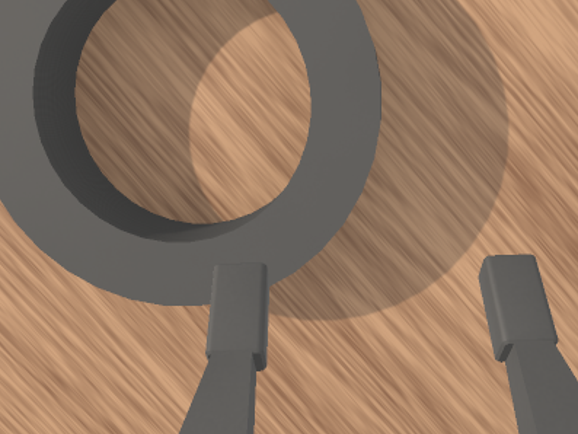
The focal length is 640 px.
what is distance of point [393, 140] to the camera
A rough figure will do. Write numbers in words. -> nineteen centimetres
Depth estimate for point [388, 99], please. A rough figure will do. Write numbers in words. -> nineteen centimetres
Ranking point [245, 375] and point [117, 3] by distance from the camera, which comes out farther? -> point [117, 3]
Please determine how far apart point [89, 383] and point [393, 140] are. A rough figure will do. Write numbers in words. -> thirteen centimetres
What's the z-distance of point [204, 213] from the camera? A rough figure will do. Write numbers in words. -> twenty centimetres
How far away from the viewer does point [332, 341] sit? A rough figure will do. Write numbers in words. -> twenty-one centimetres
